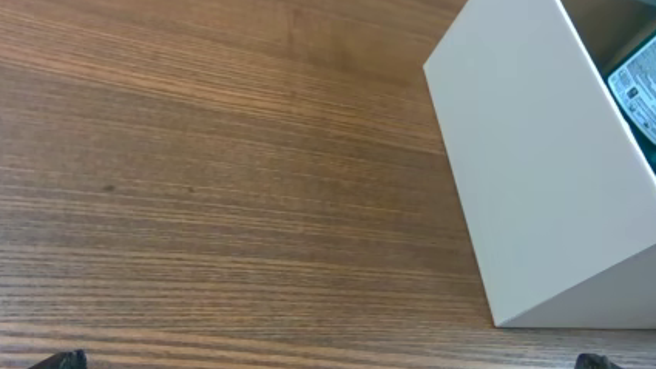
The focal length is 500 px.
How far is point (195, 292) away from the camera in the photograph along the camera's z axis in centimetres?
20.1

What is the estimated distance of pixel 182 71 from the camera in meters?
0.264

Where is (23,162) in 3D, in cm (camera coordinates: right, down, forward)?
(-12.5, -0.9, 20.6)

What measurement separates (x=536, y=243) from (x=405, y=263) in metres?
0.061

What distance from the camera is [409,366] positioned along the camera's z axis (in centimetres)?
21.6

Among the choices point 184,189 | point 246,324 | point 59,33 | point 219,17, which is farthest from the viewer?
point 219,17

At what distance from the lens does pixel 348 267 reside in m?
0.233

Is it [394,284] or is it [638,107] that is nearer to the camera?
[394,284]

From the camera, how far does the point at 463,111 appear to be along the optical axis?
0.289 meters

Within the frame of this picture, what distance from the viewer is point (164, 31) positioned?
0.275m

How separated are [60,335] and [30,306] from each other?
16 millimetres

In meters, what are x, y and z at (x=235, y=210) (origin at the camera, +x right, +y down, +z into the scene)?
(-0.042, 0.012, 0.229)

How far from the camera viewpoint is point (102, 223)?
0.668 ft

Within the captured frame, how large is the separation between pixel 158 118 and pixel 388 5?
0.205 meters

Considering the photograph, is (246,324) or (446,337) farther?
(446,337)

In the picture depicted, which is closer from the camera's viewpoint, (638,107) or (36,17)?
(36,17)

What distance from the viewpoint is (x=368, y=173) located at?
270 mm

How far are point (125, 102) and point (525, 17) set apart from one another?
19.9 cm

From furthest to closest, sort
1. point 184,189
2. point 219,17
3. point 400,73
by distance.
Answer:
point 400,73, point 219,17, point 184,189

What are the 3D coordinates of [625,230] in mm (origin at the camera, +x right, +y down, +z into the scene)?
(110, 17, 182)

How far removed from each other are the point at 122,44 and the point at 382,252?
0.557 ft

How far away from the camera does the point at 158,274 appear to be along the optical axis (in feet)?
0.655

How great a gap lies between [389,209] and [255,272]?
0.271ft
